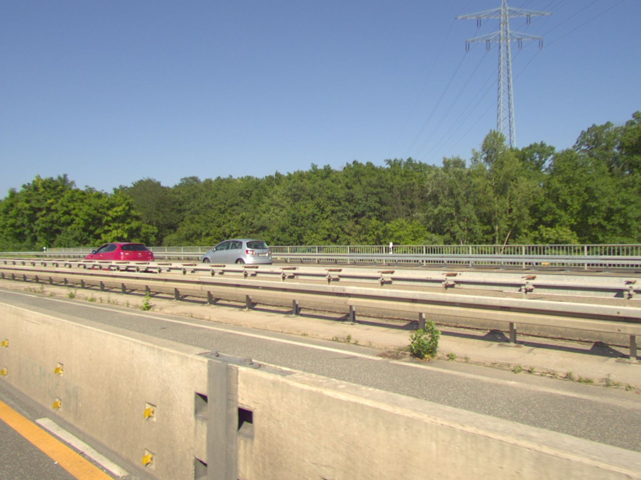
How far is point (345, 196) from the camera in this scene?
54.5 meters

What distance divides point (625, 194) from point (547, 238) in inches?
304

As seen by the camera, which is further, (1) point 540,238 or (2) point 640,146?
(2) point 640,146

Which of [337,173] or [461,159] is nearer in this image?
[461,159]

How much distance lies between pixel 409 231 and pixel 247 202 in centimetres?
2857

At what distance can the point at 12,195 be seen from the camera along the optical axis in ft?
211

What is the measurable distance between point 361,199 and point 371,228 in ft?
15.1

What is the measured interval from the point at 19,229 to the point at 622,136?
7629cm

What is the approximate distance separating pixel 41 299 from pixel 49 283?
14.4ft

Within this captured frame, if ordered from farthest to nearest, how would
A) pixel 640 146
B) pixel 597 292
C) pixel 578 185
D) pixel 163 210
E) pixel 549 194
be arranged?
pixel 163 210 > pixel 640 146 > pixel 549 194 > pixel 578 185 > pixel 597 292

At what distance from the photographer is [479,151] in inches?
1759

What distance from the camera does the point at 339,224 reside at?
50.2 meters

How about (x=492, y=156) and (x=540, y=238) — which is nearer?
(x=492, y=156)

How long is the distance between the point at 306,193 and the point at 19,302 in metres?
43.3

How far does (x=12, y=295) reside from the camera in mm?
14874

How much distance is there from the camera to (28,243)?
64.0 metres

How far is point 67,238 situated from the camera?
59.2m

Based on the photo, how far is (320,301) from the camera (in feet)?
25.7

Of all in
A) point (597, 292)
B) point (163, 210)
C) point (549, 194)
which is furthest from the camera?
point (163, 210)

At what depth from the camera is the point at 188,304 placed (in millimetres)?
10866

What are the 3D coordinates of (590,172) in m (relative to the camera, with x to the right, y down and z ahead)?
(26.62, -6.46, 46.21)

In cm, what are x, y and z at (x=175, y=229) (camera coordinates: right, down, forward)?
(-2284, -159, 7301)

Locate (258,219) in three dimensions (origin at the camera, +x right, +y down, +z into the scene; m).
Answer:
(-7.18, -2.38, 54.11)
